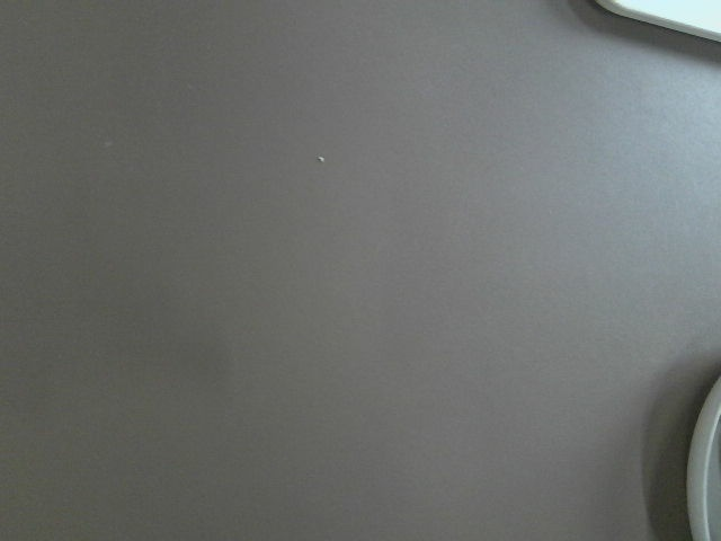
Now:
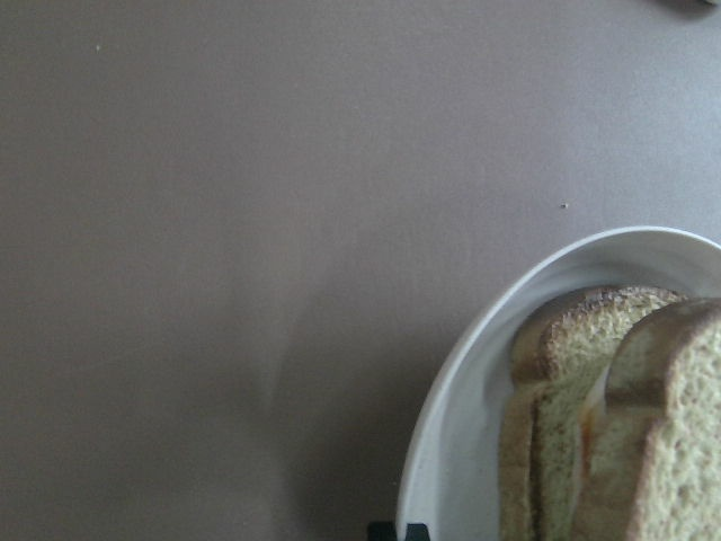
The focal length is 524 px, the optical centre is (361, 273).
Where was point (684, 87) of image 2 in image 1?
out of view
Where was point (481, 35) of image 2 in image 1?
out of view
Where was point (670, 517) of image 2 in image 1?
out of view
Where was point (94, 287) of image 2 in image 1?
[589, 348]
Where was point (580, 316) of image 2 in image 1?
out of view
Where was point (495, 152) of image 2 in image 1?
out of view
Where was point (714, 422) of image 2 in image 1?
out of view
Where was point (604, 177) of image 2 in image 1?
out of view
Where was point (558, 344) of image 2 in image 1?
out of view
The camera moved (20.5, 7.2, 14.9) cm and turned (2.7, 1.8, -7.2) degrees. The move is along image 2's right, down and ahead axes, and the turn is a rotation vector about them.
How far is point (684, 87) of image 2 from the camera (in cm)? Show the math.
In image 1: out of view, so can't triangulate
Depth: about 27.6 cm
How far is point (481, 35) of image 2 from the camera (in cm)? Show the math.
In image 1: out of view, so can't triangulate
Depth: about 23.2 cm
